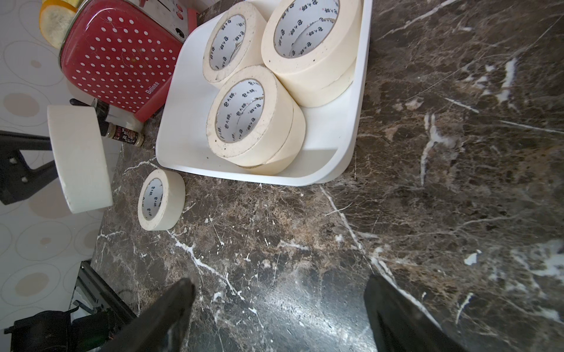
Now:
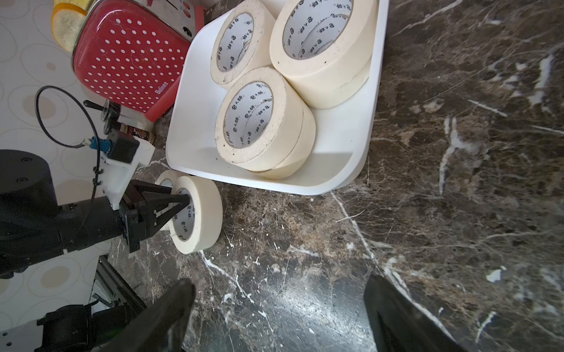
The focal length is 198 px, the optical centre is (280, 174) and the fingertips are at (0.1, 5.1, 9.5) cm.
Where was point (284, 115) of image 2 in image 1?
[275, 110]
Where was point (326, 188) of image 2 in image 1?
[315, 179]
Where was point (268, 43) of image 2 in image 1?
[259, 43]
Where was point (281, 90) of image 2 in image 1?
[272, 87]
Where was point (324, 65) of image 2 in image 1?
[313, 63]
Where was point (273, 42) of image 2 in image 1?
[264, 42]
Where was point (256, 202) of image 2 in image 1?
[247, 199]
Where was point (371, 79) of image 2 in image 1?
[356, 77]
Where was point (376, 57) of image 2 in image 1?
[361, 56]
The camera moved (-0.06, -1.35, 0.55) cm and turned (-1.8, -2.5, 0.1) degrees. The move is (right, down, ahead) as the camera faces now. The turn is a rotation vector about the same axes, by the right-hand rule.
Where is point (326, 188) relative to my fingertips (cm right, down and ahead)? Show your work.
Match in image 1: (315, 179)
Lens distortion: small
With the camera's turn undone = (315, 179) rotated by (1.8, 2.5, -0.1) degrees = (324, 173)
Shift in y = 173 - 188 = -15 px
Pixels from centre = 173 - 174 = -1 px
Depth = (focal length · move down - pixels from centre · move ahead) / shift = (198 · (-1.35) - (-1) · 0.55) / (-15) = (-267.3 - (-0.55)) / (-15) = -266.75 / (-15) = 17.8 cm
Right of the camera = (x - centre x) · depth / focal length = (326 - 280) · 17.8 / 198 = 4.1 cm
Down from the camera = (y - centre y) · depth / focal length = (188 - 174) · 17.8 / 198 = 1.3 cm
From the fingertips = (right, down, depth) - fingertips = (4.1, 1.3, 17.8) - (0.1, 5.1, 9.5) = (4.0, -3.8, 8.3) cm
Between the fingers? no
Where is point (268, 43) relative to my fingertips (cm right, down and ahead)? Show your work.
Match in image 1: (259, 43)
Lens distortion: small
With the camera's turn undone = (259, 43) rotated by (1.8, 2.5, -0.1) degrees = (267, 34)
Shift in y = 34 - 43 = -9 px, too small to triangulate
Estimated depth ≈ 24.9 cm
Right of the camera ≈ -1.6 cm
Down from the camera ≈ -15.5 cm
From the fingertips = (right, down, depth) - fingertips = (-1.6, -15.5, 24.9) - (0.1, 5.1, 9.5) = (-1.7, -20.6, 15.4) cm
Between the fingers? no
